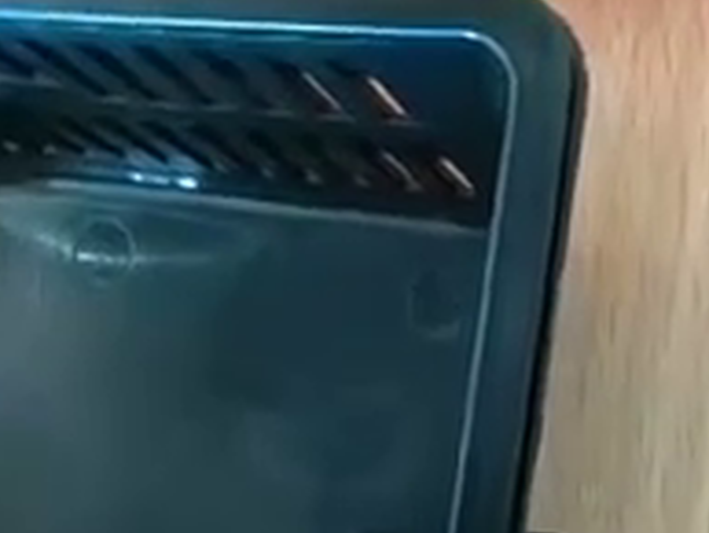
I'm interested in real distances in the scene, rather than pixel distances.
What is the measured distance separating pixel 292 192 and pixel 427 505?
0.04 m

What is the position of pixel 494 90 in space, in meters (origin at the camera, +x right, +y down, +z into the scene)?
(0.012, -0.015, 0.105)

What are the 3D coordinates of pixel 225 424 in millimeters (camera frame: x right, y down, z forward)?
(-17, 22, 161)

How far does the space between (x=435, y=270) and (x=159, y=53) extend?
0.161 ft

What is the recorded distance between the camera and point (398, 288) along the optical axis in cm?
15.3

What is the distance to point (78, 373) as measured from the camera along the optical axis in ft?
0.56

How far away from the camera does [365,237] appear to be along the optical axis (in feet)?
0.51

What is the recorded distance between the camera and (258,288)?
16.1 centimetres

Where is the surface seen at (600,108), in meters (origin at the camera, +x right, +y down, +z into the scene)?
(0.031, -0.020, 0.153)

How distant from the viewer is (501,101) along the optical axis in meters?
0.11

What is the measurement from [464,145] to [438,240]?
0.03 m

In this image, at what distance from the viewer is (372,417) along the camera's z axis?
0.499 ft

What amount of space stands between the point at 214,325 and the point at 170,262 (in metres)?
0.01

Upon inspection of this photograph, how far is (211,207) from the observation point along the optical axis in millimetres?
165

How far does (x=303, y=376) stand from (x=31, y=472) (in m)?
0.05

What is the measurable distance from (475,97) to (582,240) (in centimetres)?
4.9

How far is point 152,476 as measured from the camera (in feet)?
0.54

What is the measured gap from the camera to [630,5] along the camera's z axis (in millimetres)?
153
